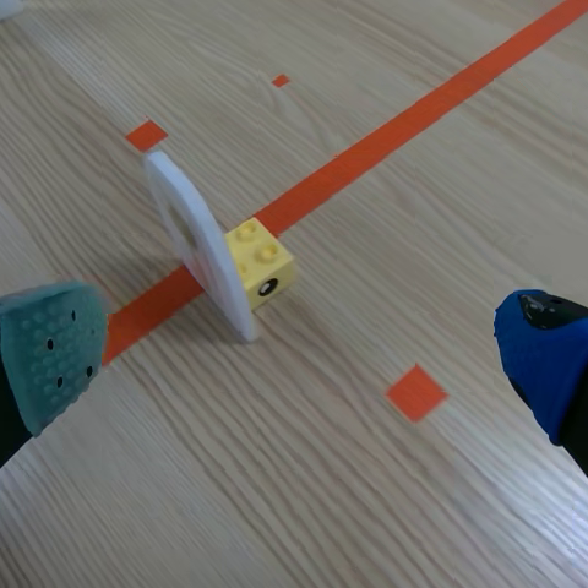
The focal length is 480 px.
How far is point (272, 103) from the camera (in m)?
0.295
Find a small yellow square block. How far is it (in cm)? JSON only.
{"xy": [265, 262], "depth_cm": 21.3}
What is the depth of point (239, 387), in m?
0.207
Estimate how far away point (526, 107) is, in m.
0.291
